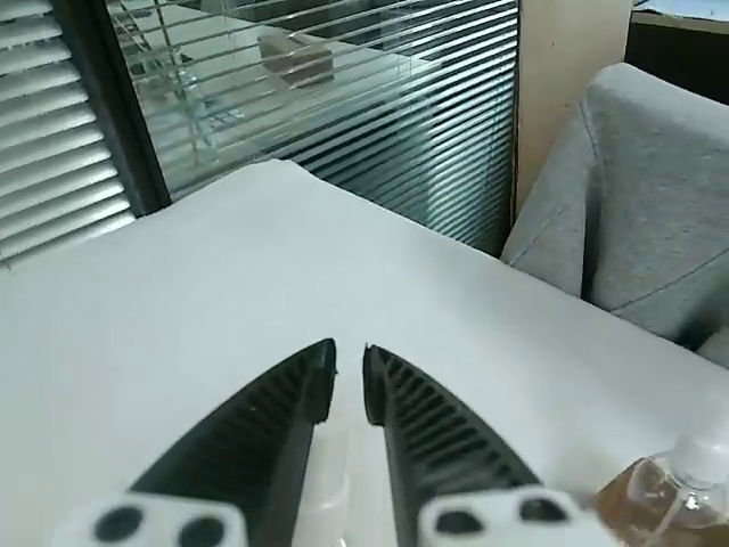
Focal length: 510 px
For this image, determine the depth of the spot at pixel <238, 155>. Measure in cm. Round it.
Close to 77 cm.
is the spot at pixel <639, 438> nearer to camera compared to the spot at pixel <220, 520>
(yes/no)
No
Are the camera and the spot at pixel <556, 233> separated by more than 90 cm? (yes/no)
No
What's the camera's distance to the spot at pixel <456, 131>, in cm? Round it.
The spot at pixel <456, 131> sits about 111 cm away.
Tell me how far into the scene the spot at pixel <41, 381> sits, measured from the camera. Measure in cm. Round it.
The spot at pixel <41, 381> sits about 44 cm away.
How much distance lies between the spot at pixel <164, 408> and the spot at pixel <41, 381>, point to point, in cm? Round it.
The distance is about 12 cm.
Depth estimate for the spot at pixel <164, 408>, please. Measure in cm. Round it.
Maybe 42 cm.
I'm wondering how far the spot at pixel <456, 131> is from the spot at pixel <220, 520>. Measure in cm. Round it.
approx 111 cm
